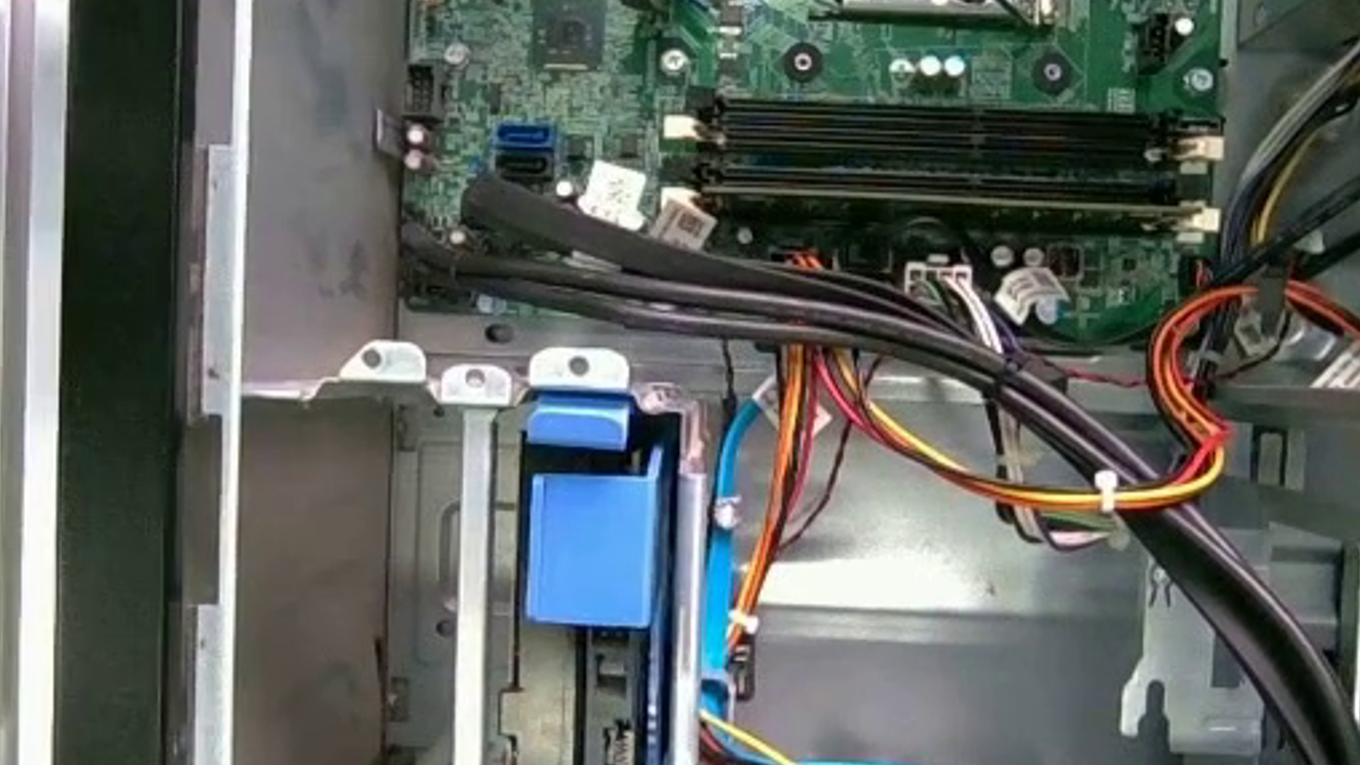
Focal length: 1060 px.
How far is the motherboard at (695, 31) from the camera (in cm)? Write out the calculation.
True size ≈ 24.3 cm
Edge pixels: (411, 23), (1219, 46)
Size in pixels = √((1219 − 411)² + (46 − 23)²) = 808 px
Distance = focal length × true size / size in pixels = 1060 × 24.3 / 808 = 31.9 cm
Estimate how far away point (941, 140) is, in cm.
30.9
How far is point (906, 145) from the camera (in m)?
0.309
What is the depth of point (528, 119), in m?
0.321
